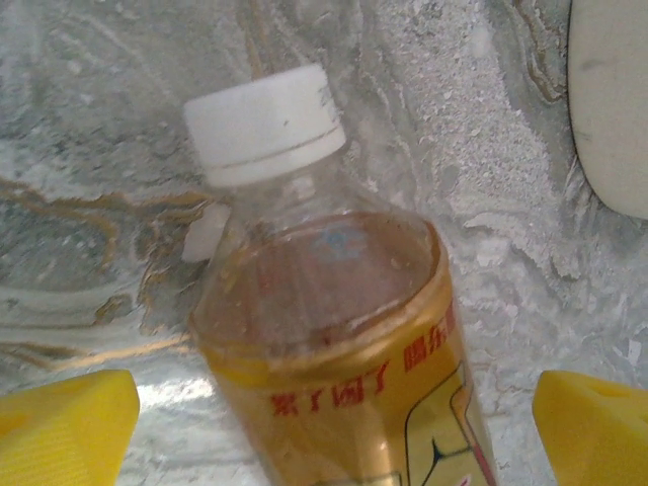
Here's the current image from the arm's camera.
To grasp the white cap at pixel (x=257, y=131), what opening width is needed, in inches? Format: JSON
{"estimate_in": 0.7}
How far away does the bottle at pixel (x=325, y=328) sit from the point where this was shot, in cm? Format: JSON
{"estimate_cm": 7.2}
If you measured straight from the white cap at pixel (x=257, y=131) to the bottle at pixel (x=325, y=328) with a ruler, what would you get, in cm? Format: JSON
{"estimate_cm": 3.8}
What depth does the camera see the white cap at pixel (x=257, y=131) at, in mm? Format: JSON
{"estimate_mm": 71}
